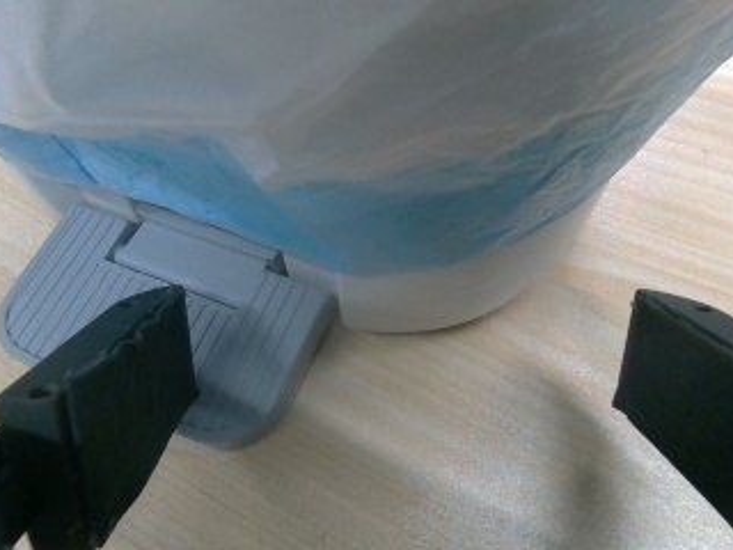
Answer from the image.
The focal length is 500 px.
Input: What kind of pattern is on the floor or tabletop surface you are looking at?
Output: Light wood grain
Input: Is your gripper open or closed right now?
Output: Open
Input: Quick one: the spot at pixel (475,514) or the spot at pixel (106,328), which is farther out from the camera?
Output: spot at pixel (475,514)
Input: please estimate depth for the grey foot pedal located at (239,365)
I need it in centimetres. No need to be exact.
Output: 10
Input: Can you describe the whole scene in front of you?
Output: I see the lower part of a white container with a translucent white and blue plastic bag hanging over it. A grey pedal-like piece sticks out from its base, and it all rests on a pale wooden surface. My two dark gripper fingers are visible at the left and right edges.
Input: between the spot at pixel (699,287) and the spot at pixel (294,278) which is further from camera
Output: spot at pixel (699,287)
Input: Estimate the camera's range to the spot at pixel (443,301). I need it in centimetres. No need to be exact.
Output: 11
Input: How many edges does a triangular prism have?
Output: A triangular prism has nine edges.
